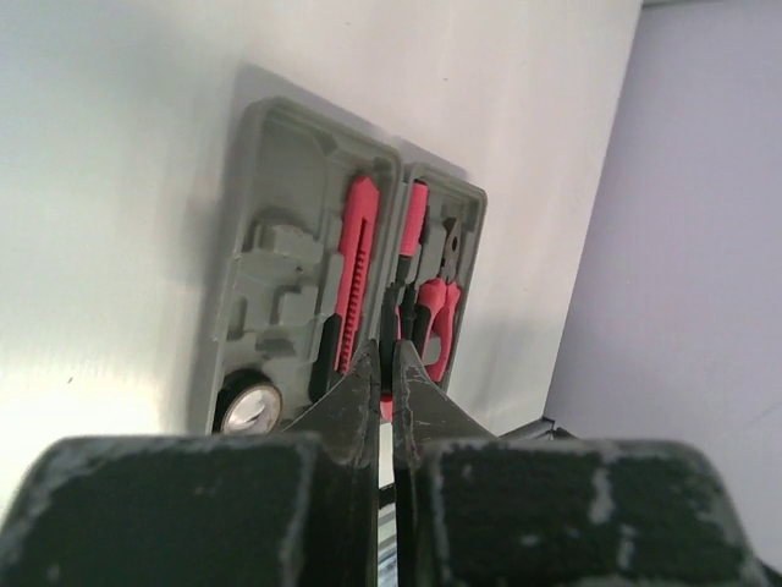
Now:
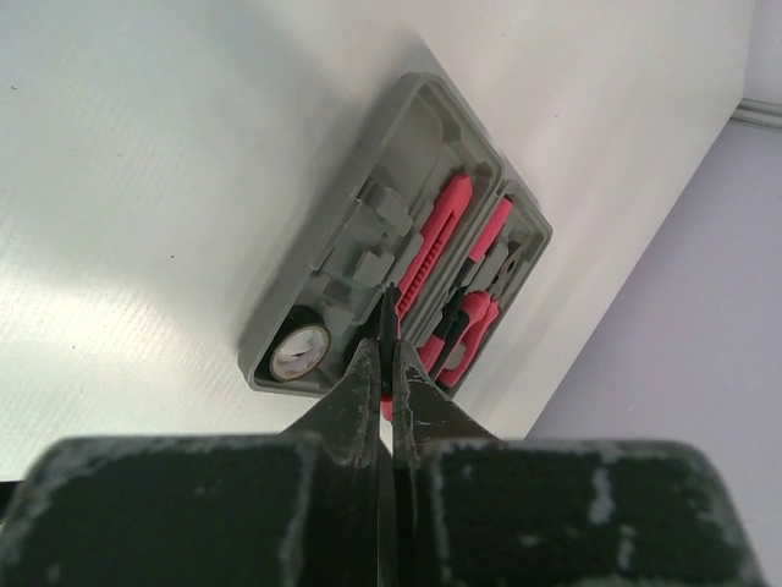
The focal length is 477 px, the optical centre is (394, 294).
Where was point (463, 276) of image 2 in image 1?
[405, 274]
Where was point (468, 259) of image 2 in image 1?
[402, 257]
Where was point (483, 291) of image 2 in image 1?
[434, 279]
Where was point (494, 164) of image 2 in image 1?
[388, 156]
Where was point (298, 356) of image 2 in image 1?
[255, 419]
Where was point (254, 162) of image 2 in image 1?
[118, 256]
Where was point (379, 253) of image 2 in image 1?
[299, 290]
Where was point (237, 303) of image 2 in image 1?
[167, 395]
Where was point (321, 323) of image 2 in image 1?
[264, 380]
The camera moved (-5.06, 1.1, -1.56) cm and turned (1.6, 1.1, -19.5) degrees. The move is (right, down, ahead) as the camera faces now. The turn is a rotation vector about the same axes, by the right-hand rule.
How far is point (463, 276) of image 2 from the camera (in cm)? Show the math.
Match in image 1: (405, 274)
Lens distortion: small
Corrected for the turn = (405, 274) rotated by (-1.6, -1.1, 19.5) degrees = (400, 290)
Disparity in x = 400 - 463 = -63 px
Pixels from centre = 400 - 394 = 6 px
Depth = (focal length * move right - pixels from centre * move ahead) / disparity = (477 * (-5.06) - 6 * (-1.56)) / (-63) = (-2413.62 - (-9.36)) / (-63) = -2404.26 / (-63) = 38.2 cm
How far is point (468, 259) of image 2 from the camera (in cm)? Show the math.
Match in image 1: (402, 257)
Lens distortion: small
Corrected for the turn = (402, 257) rotated by (-1.6, -1.1, 19.5) degrees = (403, 273)
Disparity in x = 403 - 468 = -65 px
Pixels from centre = 403 - 394 = 9 px
Depth = (focal length * move right - pixels from centre * move ahead) / disparity = (477 * (-5.06) - 9 * (-1.56)) / (-65) = (-2413.62 - (-14.04)) / (-65) = -2399.58 / (-65) = 36.9 cm
